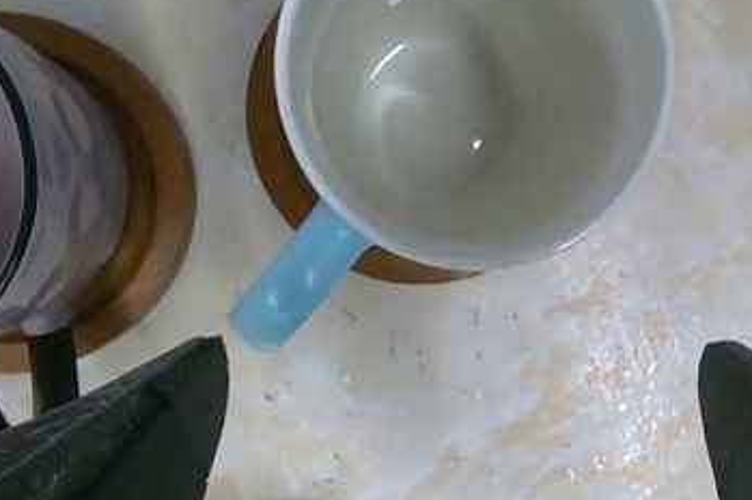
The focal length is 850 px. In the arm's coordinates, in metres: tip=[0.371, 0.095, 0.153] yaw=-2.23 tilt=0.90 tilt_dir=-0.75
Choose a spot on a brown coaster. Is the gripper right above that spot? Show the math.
Brown coaster: at (136, 274)
Where the gripper would land: (423, 321)
Error right in the image ≈ -0.090 m
Error up in the image ≈ 0.015 m
Image right, in the arm's axes = (cos(yaw), sin(yaw)) = (cos(-2.23), sin(-2.23)) = (-0.612, -0.790)
Image up, in the arm's axes = (-sin(yaw), cos(yaw)) = (0.790, -0.612)
Move = error right * image right + error up * image up = -0.090 * (-0.612, -0.790) + 0.015 * (0.790, -0.612) = (0.067, 0.062) m
Goal = tip + move = (0.371, 0.095) + (0.067, 0.062) = (0.438, 0.157) m
Length of the move = sqrt(0.067^2 + 0.062^2) = 0.091 m
Lined up (within 0.02 m)? 0.091 >= 0.02, so no
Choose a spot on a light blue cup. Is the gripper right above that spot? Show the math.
Light blue cup: at (472, 50)
Where the gripper would land: (423, 321)
Error right in the image ≈ 0.014 m
Error up in the image ≈ 0.089 m
Image right, in the arm's axes = (cos(yaw), sin(yaw)) = (cos(-2.23), sin(-2.23)) = (-0.612, -0.790)
Image up, in the arm's axes = (-sin(yaw), cos(yaw)) = (0.790, -0.612)
Move = error right * image right + error up * image up = 0.014 * (-0.612, -0.790) + 0.089 * (0.790, -0.612) = (0.062, -0.066) m
Goal = tip + move = (0.371, 0.095) + (0.062, -0.066) = (0.433, 0.029) m
Length of the move = sqrt(0.062^2 + (-0.066)^2) = 0.091 m
Lined up (within 0.02 m)? 0.091 >= 0.02, so no
